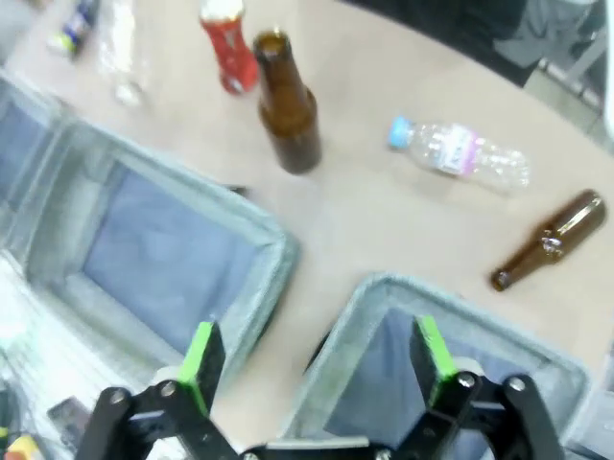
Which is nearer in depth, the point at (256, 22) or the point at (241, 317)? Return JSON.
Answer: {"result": "point at (241, 317)"}
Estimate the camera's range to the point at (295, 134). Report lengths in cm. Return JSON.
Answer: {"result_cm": 31.8}
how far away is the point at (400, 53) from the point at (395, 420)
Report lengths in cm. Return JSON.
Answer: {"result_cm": 48.2}
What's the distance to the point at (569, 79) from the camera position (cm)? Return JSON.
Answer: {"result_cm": 134.6}
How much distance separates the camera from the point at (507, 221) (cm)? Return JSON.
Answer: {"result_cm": 38.1}
